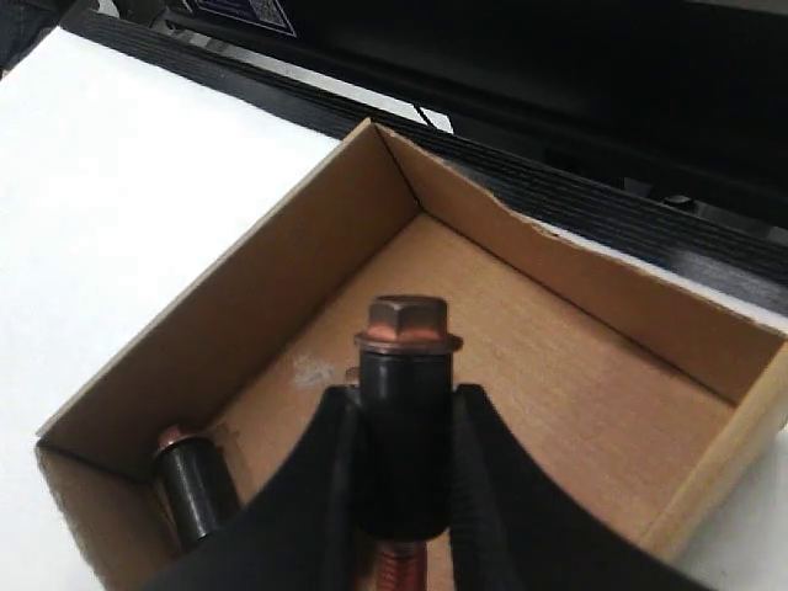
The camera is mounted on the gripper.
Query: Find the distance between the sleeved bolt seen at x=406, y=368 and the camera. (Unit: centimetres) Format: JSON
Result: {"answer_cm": 10.8}
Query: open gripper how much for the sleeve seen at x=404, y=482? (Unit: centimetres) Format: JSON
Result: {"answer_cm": 1.6}
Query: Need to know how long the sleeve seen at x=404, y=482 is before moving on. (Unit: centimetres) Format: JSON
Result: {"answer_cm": 4.4}
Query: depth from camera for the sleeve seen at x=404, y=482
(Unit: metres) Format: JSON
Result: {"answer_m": 0.108}
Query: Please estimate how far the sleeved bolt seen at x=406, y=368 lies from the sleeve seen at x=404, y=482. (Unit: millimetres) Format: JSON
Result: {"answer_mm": 20}
